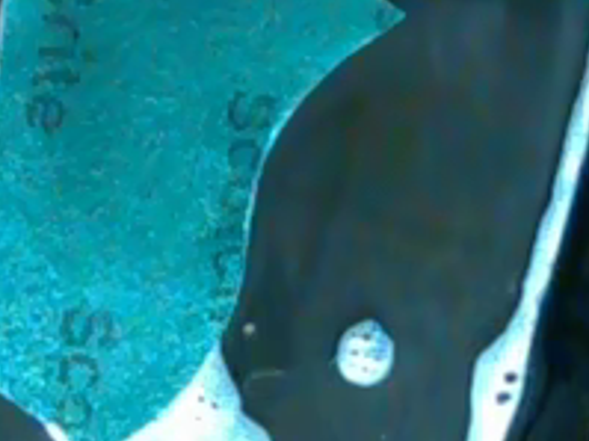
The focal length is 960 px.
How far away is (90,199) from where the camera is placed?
198 millimetres

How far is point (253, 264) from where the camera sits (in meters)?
0.231

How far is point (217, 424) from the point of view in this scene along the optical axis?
0.760ft

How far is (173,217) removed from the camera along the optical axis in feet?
0.663

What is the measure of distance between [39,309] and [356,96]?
0.091 metres

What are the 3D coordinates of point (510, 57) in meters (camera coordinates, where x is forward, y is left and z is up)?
(0.239, -0.052, 0.040)

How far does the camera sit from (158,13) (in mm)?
198

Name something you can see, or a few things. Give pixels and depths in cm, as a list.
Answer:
- green sponge (131, 140): 19.9 cm
- small rectangular tray (501, 39): 23.8 cm

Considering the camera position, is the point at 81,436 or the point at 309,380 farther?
the point at 309,380

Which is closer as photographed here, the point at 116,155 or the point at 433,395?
the point at 116,155

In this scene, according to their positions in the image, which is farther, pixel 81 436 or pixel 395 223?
pixel 395 223

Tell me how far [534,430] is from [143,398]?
0.314 ft

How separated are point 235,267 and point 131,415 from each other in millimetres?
38

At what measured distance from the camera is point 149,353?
0.203 metres

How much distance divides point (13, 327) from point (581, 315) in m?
0.128

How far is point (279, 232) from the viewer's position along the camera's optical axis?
23.2 centimetres

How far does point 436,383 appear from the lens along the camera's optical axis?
0.241m

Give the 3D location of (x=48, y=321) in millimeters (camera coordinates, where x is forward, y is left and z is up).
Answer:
(198, 52, -21)
